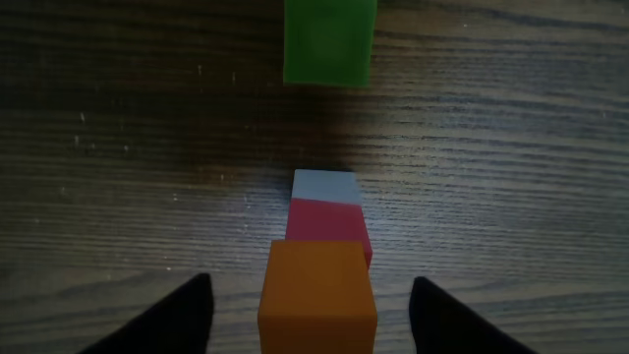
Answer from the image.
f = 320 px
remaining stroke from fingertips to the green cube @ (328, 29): 3 centimeters
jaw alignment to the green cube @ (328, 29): 0 centimeters to the right, 7 centimeters up
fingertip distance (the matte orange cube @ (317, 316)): 3 centimeters
